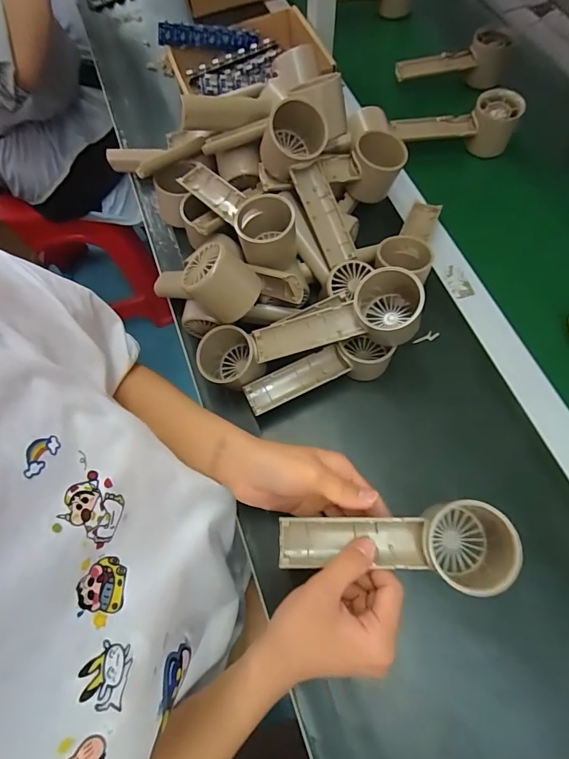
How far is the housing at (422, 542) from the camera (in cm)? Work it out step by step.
Edges: (279, 520), (523, 555)
Real span ≈ 18.1 cm
Span in the image = √((523 − 279)² + (555 − 520)²) = 246 px
Focal length ≈ 410 px
Depth = focal length × real span / span in the image = 410 × 18.1 / 246 = 30.2 cm
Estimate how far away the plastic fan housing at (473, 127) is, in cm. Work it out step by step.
Edges: (400, 139), (524, 99)
Real span ≈ 17.0 cm
Span in the image = √((524 − 400)² + (139 − 99)²) = 130 px
Depth = focal length × real span / span in the image = 410 × 17.0 / 130 = 53.6 cm
